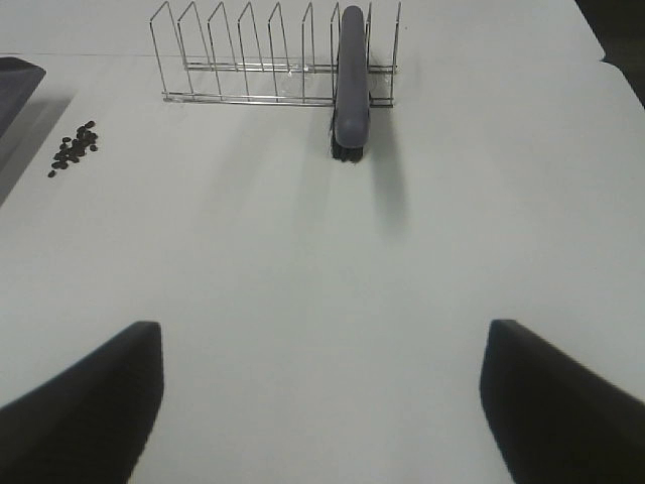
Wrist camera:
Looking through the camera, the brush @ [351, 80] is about 496 mm away.
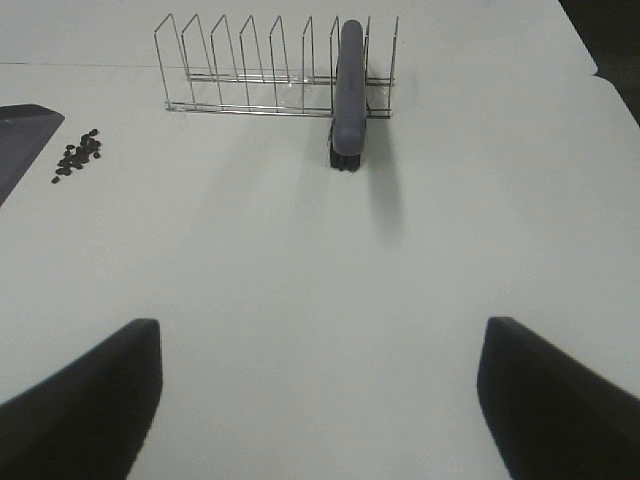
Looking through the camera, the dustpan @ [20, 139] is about 622 mm away.
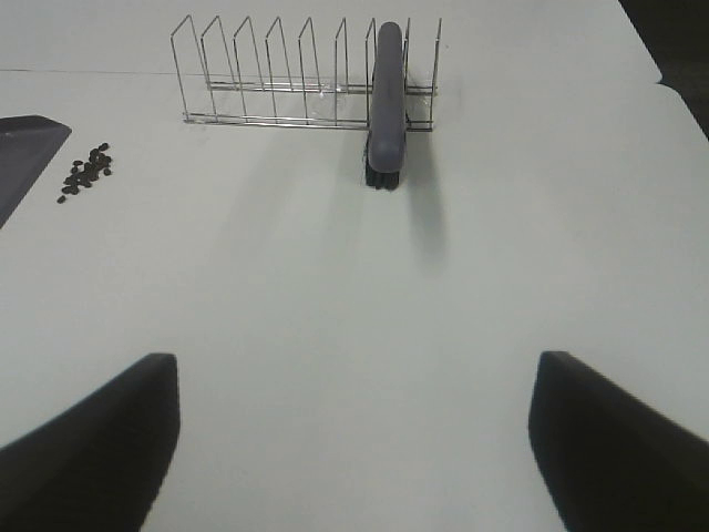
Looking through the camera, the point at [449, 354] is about 424 mm away.
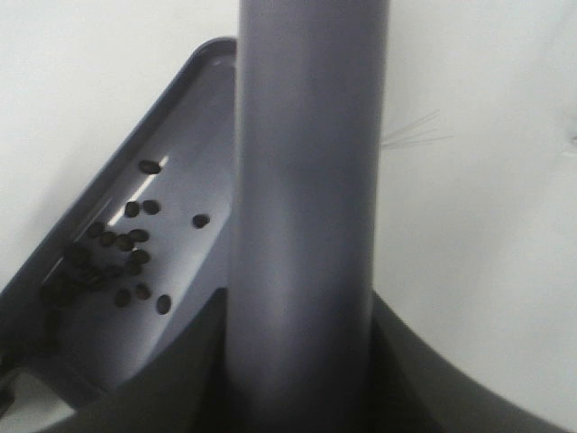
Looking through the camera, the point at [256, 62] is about 100 mm away.
